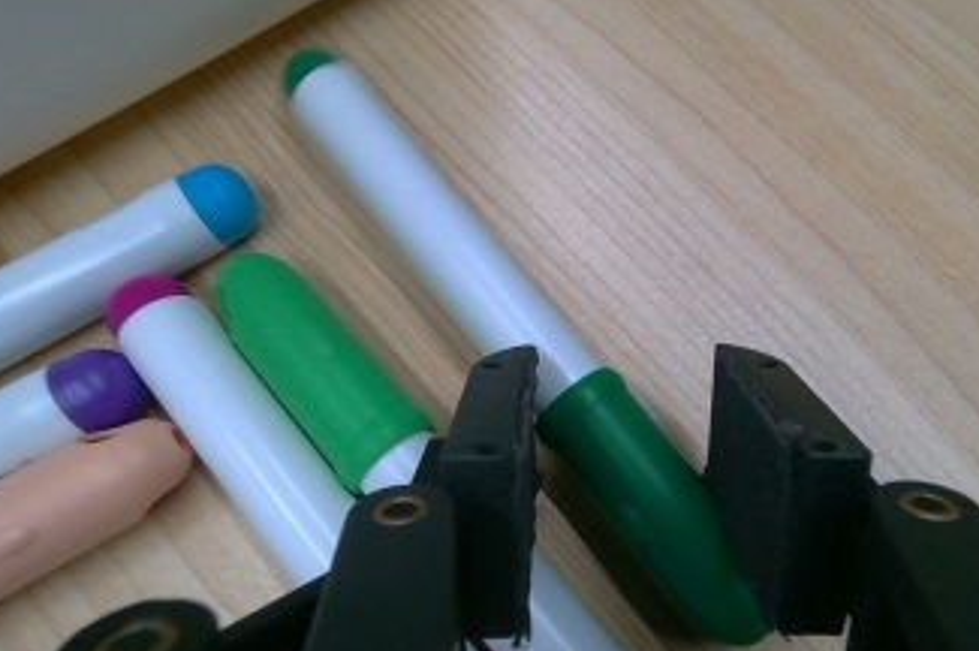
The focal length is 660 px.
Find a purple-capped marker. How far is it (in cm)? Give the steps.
Location: (37, 423)
Edge pixels: (10, 384), (41, 453)
Size in the image = sqrt((41 - 10)^2 + (453 - 384)^2) = 76 px
True size: about 1.2 cm
Distance from the camera = focal length * true size / size in the image = 660 * 1.2 / 76 = 10.4 cm
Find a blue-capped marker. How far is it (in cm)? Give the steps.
Location: (115, 254)
Edge pixels: (59, 235), (99, 310)
Size in the image = sqrt((99 - 59)^2 + (310 - 235)^2) = 85 px
True size: about 1.5 cm
Distance from the camera = focal length * true size / size in the image = 660 * 1.5 / 85 = 11.6 cm
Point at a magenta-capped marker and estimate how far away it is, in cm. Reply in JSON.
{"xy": [206, 387], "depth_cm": 10.6}
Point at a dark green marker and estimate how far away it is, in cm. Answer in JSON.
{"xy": [640, 492], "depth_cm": 10.1}
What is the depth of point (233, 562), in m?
0.111
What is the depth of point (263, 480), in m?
0.102
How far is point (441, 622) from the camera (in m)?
0.052
